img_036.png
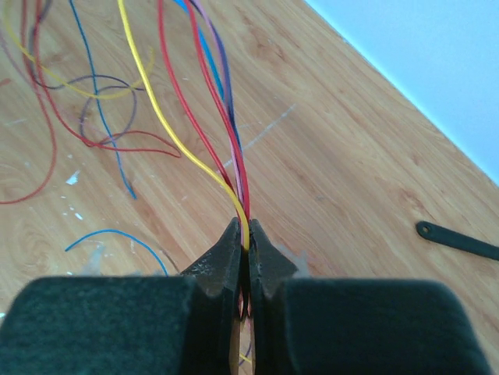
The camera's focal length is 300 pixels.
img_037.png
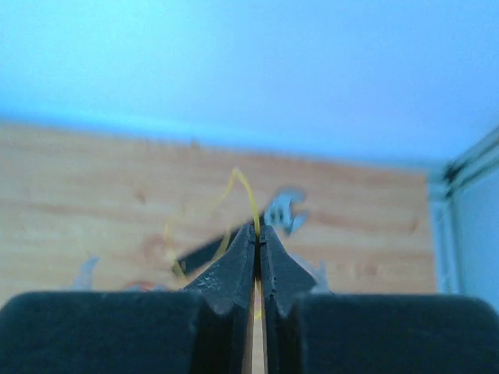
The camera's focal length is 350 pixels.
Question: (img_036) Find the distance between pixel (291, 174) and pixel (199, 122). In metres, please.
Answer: 0.133 metres

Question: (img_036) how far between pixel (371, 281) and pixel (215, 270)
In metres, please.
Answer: 0.056 metres

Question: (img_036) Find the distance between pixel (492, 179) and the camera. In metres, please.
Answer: 0.475 metres

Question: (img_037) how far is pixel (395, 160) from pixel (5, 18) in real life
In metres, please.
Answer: 0.514 metres

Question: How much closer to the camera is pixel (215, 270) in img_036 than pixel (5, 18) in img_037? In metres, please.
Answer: 0.277 metres

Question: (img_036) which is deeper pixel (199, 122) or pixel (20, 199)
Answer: Pixel (199, 122)

